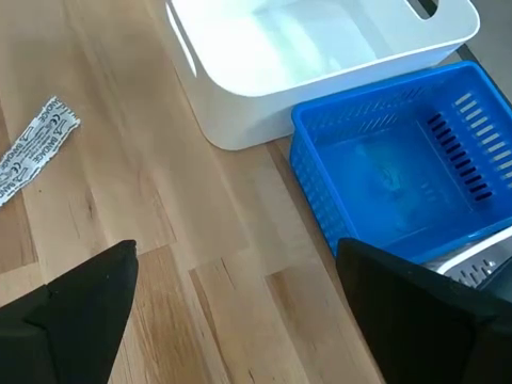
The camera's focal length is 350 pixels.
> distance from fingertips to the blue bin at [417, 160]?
23.2cm
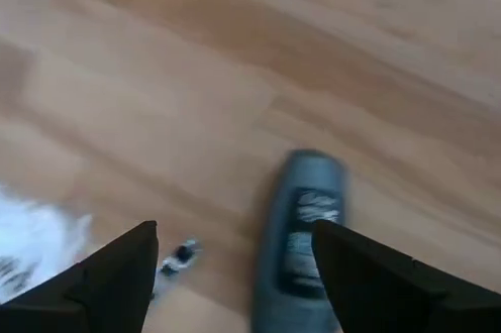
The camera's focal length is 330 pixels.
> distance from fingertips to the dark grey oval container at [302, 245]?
7.6cm
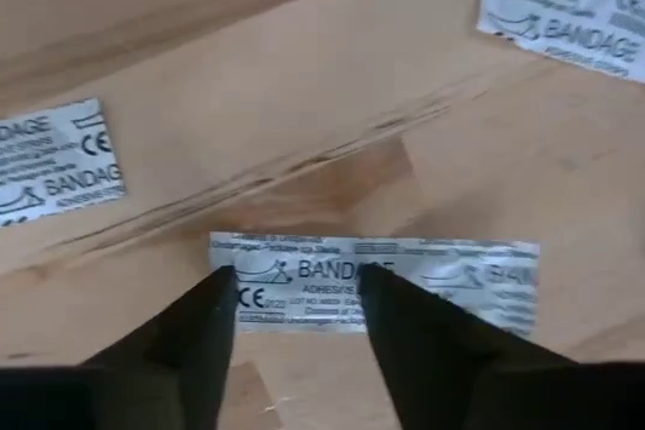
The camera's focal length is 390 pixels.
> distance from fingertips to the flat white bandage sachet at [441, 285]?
4.0cm
